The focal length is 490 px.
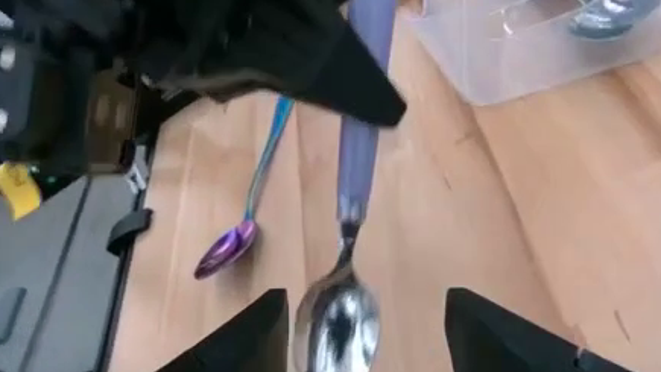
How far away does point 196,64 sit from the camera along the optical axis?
15.3cm

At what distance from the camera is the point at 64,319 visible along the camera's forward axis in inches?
72.73

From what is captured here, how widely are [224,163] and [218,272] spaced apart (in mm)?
129

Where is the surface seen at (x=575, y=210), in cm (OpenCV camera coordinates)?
(12.6, 1.3, 25.3)

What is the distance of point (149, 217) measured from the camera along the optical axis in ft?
1.60

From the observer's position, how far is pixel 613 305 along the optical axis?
0.22 m

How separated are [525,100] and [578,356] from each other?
0.884 feet

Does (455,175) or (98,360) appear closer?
(455,175)

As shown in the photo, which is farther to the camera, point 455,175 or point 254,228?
point 254,228

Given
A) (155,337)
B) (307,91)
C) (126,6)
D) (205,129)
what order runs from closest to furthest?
(126,6) < (307,91) < (155,337) < (205,129)

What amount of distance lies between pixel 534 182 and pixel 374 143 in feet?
0.44

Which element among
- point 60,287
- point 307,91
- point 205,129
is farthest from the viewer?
point 60,287

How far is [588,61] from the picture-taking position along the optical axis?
0.29 meters

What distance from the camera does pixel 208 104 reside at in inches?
22.38

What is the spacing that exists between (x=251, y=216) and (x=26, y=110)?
0.25 meters

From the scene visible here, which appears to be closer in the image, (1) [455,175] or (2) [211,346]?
(2) [211,346]

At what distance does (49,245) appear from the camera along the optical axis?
227.9cm

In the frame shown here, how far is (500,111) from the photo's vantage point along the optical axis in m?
0.32

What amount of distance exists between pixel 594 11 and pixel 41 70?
0.27 m

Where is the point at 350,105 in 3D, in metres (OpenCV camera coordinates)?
(0.007, -0.028, 0.176)

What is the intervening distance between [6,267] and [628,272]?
2830 millimetres

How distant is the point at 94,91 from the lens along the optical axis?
0.548ft

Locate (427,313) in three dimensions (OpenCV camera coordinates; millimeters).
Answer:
(53, 70, 265)
